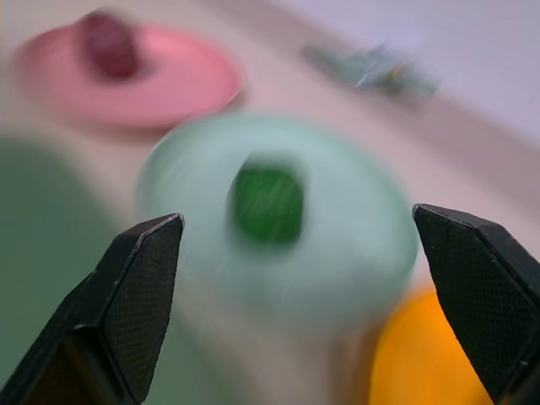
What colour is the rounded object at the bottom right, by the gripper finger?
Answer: It is yellow-orange.
What depth does the camera see point (244,223) at?
Answer: approximately 21.1 cm
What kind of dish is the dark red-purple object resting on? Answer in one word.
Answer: Plate
Give me the direct distance from the ball @ (267,203) to point (159,326).
Answer: approximately 13.3 cm
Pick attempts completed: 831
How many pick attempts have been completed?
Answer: 831 pick attempts have been completed.
Point (159,326) — depth?
Answer: approximately 7.9 cm
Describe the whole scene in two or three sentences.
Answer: A blurry view shows a pale tabletop with a mint-green plate holding a green roundish object and a pink plate holding a dark red-purple one. A crumpled-looking grey-teal item lies at the back, and a rounded yellow-orange object is at the bottom right. Two black gripper fingers reach in from the left and right edges.
Where along the depth axis is the ball @ (267,203), counting from the camera?
Answer: approximately 20.6 cm
